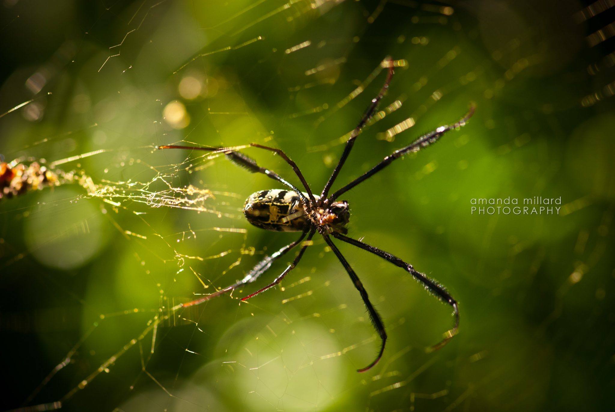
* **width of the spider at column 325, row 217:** 8.6 cm
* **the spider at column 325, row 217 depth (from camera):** 10.5 cm
